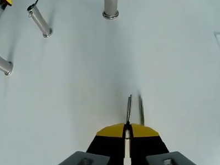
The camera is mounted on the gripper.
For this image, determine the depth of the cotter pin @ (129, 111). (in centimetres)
13 cm
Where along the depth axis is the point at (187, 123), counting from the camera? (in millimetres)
127 mm
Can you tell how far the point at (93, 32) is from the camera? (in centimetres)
16 cm
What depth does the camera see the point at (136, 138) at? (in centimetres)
8 cm
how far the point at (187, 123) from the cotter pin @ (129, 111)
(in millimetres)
84 mm
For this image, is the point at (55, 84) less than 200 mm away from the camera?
Yep
